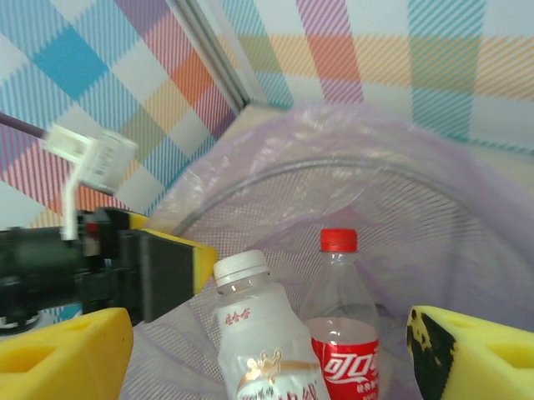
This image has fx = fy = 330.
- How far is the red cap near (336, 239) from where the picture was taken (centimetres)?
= 25.7
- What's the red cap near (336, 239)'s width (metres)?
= 0.018
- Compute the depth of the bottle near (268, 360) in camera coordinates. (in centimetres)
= 20.7
